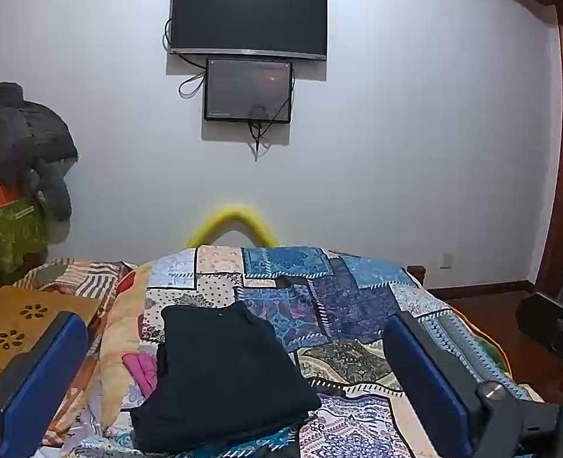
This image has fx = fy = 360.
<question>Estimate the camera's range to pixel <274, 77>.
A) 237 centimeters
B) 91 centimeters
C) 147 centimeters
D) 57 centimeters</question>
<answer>C)</answer>
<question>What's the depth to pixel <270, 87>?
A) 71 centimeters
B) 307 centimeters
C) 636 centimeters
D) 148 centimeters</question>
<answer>D)</answer>
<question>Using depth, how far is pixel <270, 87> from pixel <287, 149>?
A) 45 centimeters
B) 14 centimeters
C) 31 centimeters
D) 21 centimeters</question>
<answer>C)</answer>
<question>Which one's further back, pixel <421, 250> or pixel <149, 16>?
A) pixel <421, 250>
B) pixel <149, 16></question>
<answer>A)</answer>
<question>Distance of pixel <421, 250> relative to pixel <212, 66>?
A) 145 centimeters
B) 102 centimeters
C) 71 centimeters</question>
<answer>A)</answer>
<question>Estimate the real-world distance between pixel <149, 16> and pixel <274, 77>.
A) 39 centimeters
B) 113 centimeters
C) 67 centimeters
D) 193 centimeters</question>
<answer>C)</answer>
